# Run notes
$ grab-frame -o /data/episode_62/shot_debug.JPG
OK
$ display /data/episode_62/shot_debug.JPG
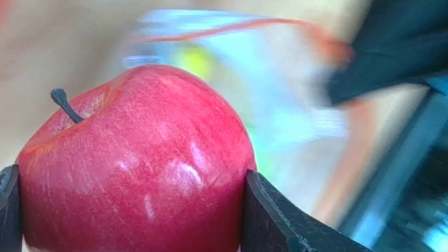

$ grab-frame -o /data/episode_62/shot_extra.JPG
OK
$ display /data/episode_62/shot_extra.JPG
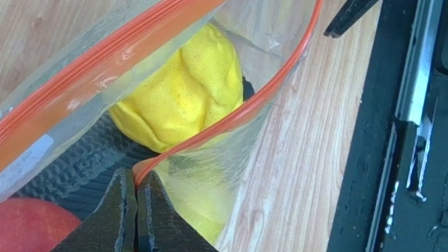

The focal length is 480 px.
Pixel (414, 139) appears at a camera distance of 40.9 centimetres.
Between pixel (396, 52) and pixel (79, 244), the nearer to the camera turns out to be pixel (79, 244).
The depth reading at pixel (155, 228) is 9.6 centimetres.
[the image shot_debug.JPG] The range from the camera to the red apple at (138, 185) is 11.8 centimetres.
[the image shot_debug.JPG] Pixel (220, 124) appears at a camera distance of 13.6 centimetres.
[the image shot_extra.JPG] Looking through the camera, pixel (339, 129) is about 39.6 centimetres away.
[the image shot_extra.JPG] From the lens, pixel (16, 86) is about 34.2 centimetres away.
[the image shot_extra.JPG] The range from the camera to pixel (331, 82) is 40.2 centimetres.
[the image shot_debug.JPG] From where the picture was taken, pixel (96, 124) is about 12.5 centimetres away.
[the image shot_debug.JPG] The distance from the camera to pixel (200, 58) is 50.3 centimetres.
